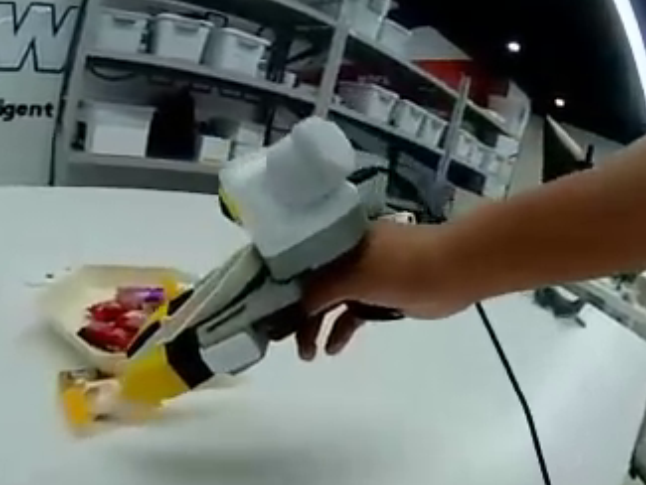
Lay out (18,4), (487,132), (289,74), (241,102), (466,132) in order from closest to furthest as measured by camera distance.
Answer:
(18,4) < (289,74) < (241,102) < (466,132) < (487,132)

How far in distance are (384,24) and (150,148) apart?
190.2cm

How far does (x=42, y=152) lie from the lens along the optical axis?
7.061 feet

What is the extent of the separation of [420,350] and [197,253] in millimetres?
396

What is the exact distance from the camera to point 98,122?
6.374 feet

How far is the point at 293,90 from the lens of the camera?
2494mm

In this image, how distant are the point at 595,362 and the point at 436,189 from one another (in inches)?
131.58

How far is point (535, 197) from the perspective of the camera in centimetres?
24.8

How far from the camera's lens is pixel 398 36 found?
2953mm

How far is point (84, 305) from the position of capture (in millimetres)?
409

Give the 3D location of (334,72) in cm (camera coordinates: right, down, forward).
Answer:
(10.9, -113.2, 263.5)

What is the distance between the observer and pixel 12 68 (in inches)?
73.93

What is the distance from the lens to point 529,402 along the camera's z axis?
20.21 inches

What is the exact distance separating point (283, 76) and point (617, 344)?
8.223ft

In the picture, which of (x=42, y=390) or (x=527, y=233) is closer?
(x=527, y=233)

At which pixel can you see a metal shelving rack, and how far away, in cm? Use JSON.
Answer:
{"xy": [251, 78], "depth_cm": 228.4}

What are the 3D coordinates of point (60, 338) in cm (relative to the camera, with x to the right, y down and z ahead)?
(-25.6, 8.6, 34.6)

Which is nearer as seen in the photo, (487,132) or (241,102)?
(241,102)
